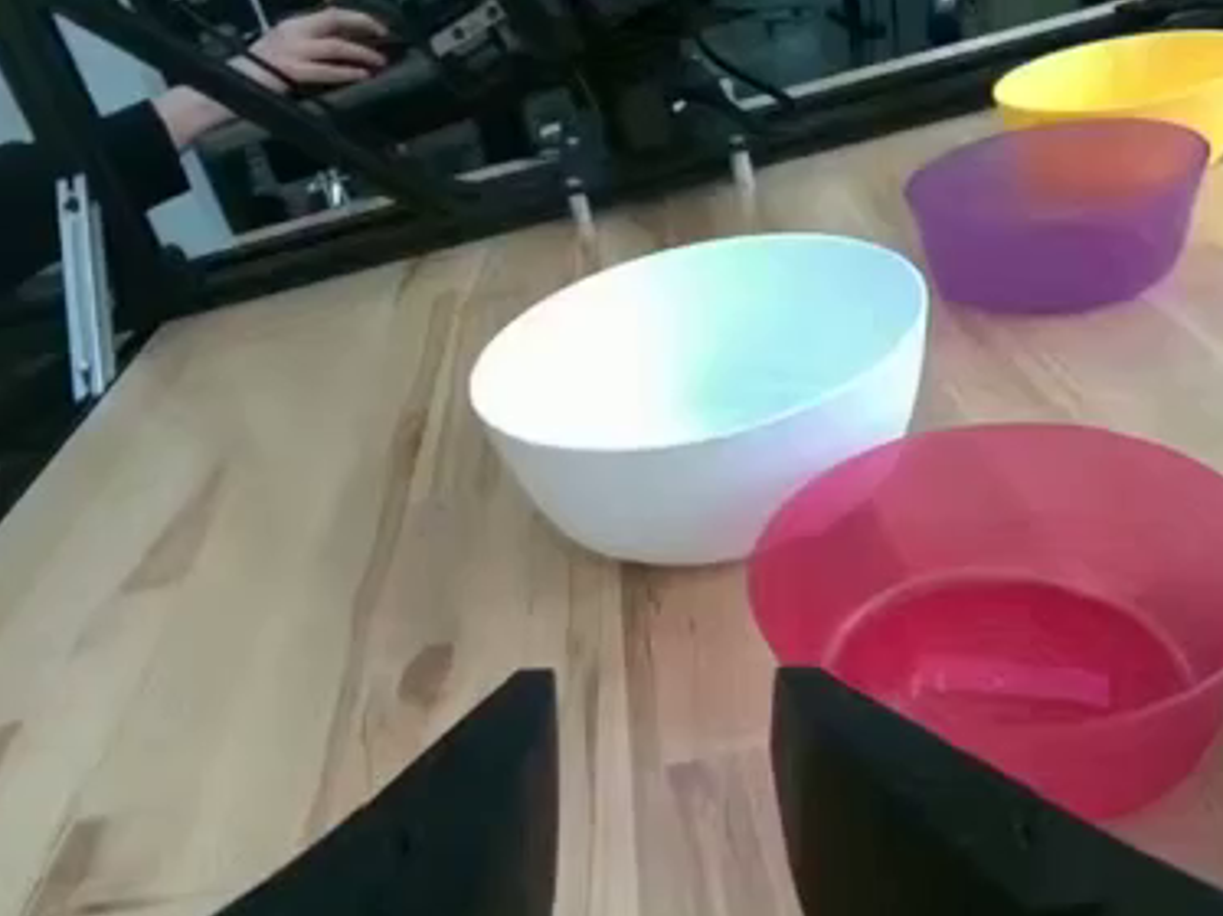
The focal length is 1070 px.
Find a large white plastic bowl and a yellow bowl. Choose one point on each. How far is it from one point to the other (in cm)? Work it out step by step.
Large white plastic bowl: pixel (714, 371), depth ≈ 42.9 cm
Yellow bowl: pixel (1093, 80), depth ≈ 54.0 cm
Gap across the image ≈ 26.7 cm
Depth gap = 54.0 - 42.9 = 11.1 cm
Total distance = √(gap across the image² + depth gap²) = √(26.7² + 11.1²) = 28.9 cm
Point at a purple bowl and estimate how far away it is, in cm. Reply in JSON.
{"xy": [1051, 207], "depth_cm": 42.8}
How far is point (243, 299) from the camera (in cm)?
73.3
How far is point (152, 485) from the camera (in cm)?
51.8
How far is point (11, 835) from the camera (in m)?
0.33
